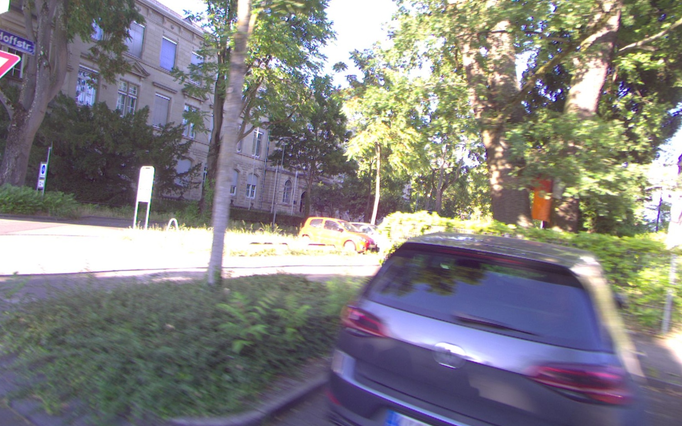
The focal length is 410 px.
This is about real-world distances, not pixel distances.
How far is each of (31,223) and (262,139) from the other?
36.0 metres

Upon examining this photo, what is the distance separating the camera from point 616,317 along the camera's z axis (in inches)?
78.4

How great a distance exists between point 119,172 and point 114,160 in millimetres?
684

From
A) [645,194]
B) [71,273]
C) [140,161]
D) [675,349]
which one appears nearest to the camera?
[675,349]

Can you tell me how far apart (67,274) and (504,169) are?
32.8 ft

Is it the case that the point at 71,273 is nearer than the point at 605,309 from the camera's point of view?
No

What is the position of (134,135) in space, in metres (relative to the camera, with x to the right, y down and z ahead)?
(-11.67, -4.21, 23.63)

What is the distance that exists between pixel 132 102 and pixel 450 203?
46418 mm

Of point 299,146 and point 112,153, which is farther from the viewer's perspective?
point 299,146

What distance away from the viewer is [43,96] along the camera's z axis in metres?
18.1

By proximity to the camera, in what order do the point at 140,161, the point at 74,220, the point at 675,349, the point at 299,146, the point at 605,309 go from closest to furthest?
1. the point at 605,309
2. the point at 675,349
3. the point at 74,220
4. the point at 140,161
5. the point at 299,146

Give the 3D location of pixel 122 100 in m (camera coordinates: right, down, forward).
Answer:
(-18.61, -9.19, 35.80)

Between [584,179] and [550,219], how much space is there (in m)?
5.02

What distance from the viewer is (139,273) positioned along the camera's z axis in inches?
293

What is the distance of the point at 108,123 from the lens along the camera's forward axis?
2263 cm

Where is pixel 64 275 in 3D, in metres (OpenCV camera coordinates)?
(-4.58, 1.00, 6.85)

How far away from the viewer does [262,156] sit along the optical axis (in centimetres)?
4982

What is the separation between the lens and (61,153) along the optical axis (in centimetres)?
2376

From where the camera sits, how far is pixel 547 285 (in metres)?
2.04

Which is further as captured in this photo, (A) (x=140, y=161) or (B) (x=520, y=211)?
(A) (x=140, y=161)

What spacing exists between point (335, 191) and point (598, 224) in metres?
31.2

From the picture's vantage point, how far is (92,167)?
2285 cm

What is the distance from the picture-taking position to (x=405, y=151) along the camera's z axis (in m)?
21.7
